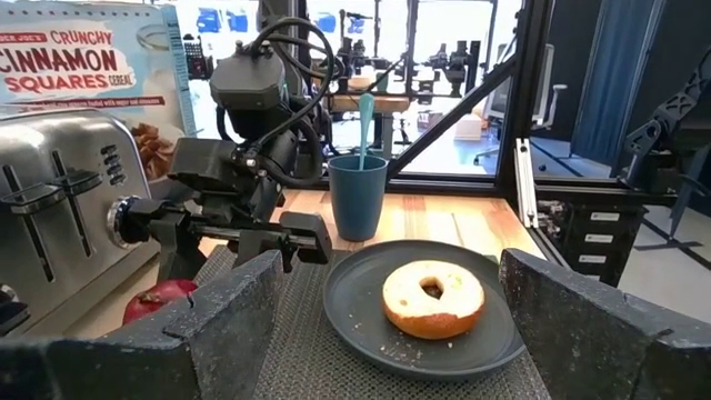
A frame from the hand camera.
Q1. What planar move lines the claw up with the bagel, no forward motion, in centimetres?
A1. 6.5cm to the right / 13.7cm down

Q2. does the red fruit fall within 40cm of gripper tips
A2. yes

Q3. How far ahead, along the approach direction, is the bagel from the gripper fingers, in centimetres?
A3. roughly 16.5cm

